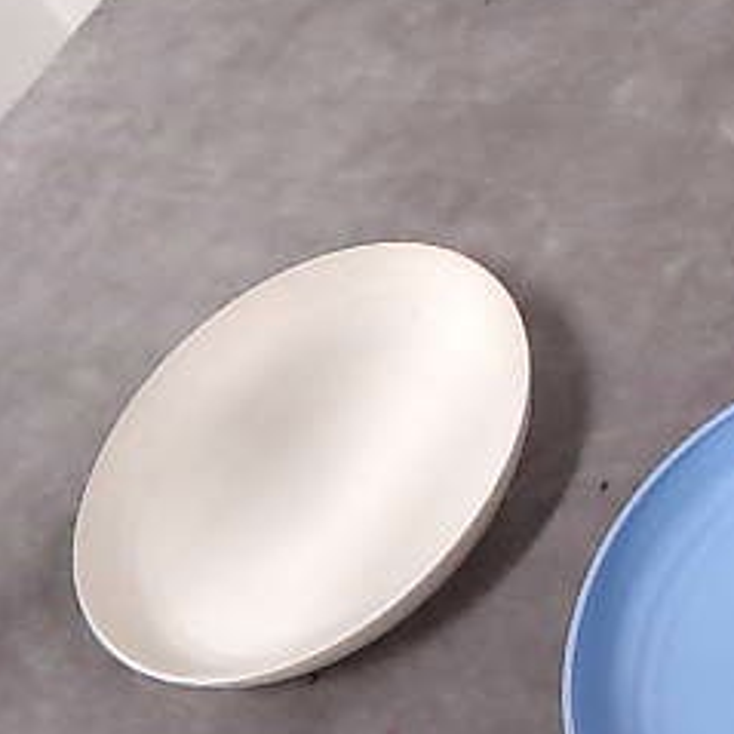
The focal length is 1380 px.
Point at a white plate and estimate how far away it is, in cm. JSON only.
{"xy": [308, 462], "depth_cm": 53.2}
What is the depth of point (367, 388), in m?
0.538
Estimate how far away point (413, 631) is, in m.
0.477
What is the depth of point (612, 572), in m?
0.421
